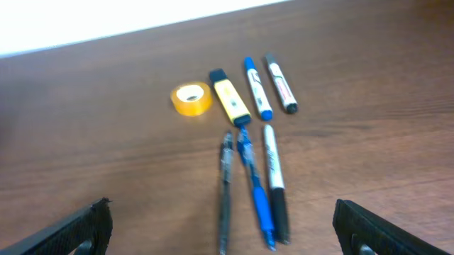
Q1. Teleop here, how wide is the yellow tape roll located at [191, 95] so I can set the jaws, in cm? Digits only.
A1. 5.4

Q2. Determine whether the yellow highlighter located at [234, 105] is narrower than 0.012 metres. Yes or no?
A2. no

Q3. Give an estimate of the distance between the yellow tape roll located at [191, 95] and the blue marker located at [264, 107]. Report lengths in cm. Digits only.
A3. 10.5

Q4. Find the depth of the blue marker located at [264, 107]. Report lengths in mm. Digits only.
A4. 295

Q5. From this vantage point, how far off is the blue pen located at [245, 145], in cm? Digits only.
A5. 26.6

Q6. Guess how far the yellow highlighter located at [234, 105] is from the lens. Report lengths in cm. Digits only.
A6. 30.4

